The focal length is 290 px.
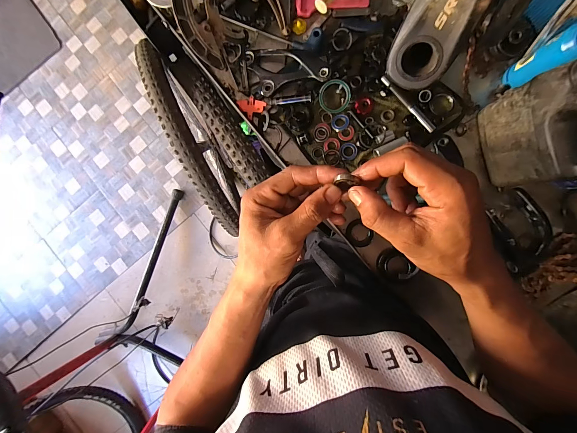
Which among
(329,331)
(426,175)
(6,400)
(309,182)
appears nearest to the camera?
(426,175)

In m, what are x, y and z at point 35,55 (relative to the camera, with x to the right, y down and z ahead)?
(-1.230, -0.780, 1.399)

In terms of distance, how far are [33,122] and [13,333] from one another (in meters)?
1.083

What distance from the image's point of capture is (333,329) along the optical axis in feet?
1.041

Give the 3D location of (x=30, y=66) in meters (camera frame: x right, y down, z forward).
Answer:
(-1.250, -0.727, 1.397)

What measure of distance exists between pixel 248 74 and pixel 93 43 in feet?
4.487

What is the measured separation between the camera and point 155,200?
4.617 feet

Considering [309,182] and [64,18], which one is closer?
[309,182]

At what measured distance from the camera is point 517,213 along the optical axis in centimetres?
47.4

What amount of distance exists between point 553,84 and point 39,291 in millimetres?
1977

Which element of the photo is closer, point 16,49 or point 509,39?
point 509,39

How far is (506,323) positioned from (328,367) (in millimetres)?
162

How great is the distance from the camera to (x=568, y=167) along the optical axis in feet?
1.084

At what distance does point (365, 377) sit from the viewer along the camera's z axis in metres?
0.243

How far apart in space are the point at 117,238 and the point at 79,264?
234 millimetres

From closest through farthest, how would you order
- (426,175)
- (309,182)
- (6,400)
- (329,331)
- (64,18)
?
(426,175) < (309,182) < (329,331) < (6,400) < (64,18)

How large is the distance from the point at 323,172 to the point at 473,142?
1.219ft

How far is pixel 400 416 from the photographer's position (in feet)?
0.668

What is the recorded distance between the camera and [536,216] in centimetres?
45.0

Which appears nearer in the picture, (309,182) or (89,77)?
(309,182)

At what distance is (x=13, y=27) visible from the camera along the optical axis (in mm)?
1388

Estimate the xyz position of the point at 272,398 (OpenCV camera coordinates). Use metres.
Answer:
(-0.015, 0.171, 0.270)

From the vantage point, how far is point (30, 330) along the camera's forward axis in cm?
145.7
